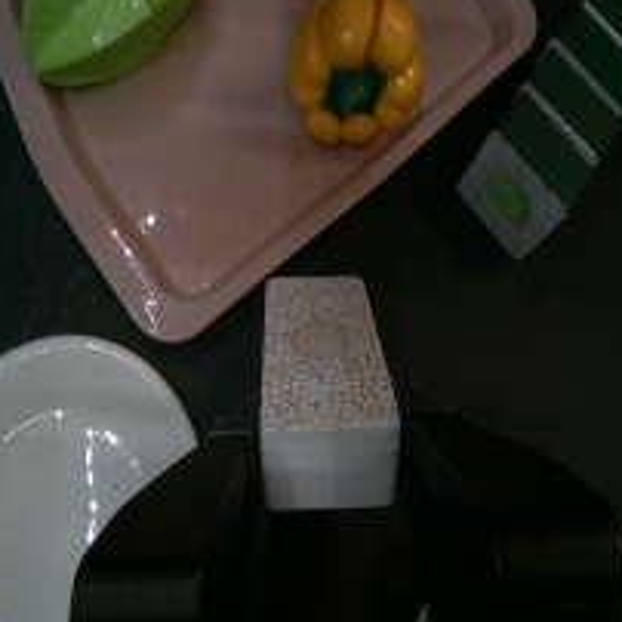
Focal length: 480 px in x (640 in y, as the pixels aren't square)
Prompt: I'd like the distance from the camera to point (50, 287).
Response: It's 179 millimetres away.

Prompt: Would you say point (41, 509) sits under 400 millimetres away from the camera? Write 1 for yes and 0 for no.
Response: 1

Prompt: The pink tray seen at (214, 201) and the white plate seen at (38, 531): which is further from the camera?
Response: The pink tray is more distant.

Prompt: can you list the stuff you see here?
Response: a pink tray, a yellow-orange toy pepper, a shiny green toy item, a white round dish, a white speckled block, a green and grey striped block and a black gripper.

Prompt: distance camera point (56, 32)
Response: Roughly 172 millimetres.

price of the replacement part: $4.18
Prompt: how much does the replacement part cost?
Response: it costs $4.18

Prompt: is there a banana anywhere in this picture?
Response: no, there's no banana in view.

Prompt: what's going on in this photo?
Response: a black gripper is holding a white speckled block over a dark surface, near a pink tray with toy produce and a white dish.

